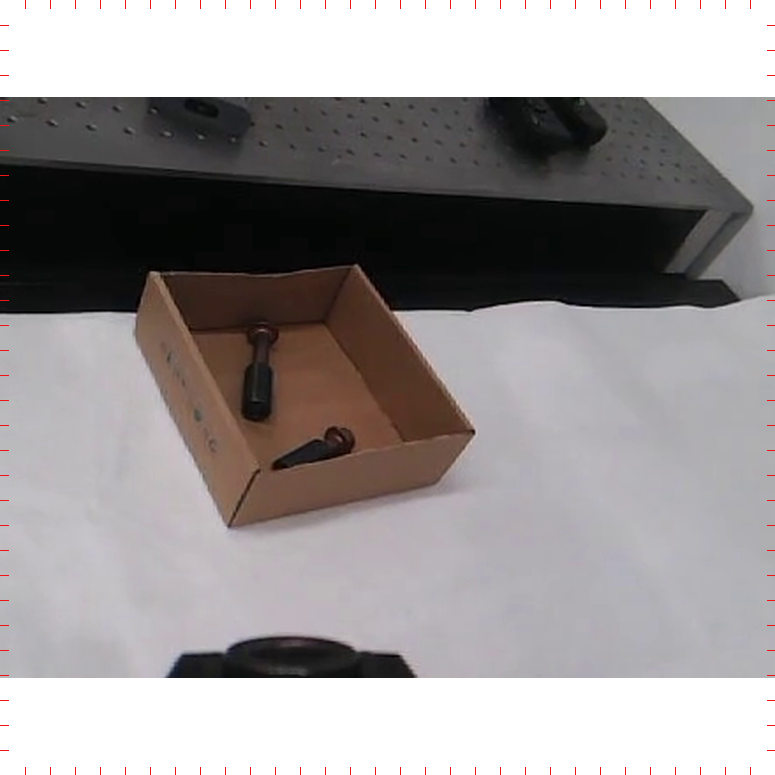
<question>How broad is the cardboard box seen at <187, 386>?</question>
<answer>158 mm wide.</answer>
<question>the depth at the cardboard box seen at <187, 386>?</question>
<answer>474 mm.</answer>
